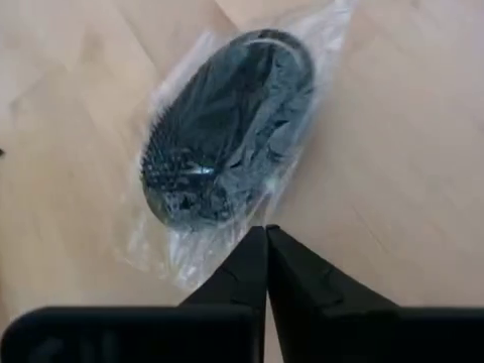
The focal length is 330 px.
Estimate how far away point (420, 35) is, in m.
0.14
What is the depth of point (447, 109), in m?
0.13
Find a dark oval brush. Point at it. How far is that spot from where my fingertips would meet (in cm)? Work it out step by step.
Where the fingertips would meet: pixel (264, 240), depth: about 10.9 cm
Dark oval brush: pixel (228, 129), depth: about 13.8 cm
Forward = object depth - fingertip depth = 13.8 - 10.9 = 2.9 cm
Right of the fingertips: about -1.2 cm
Down from the fingertips: about -4.1 cm
Total distance = sqrt(forward^2 + right^2 + down^2) = sqrt(2.9^2 + (-1.2)^2 + (-4.1)^2) = 5.2 cm
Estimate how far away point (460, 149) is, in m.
0.13
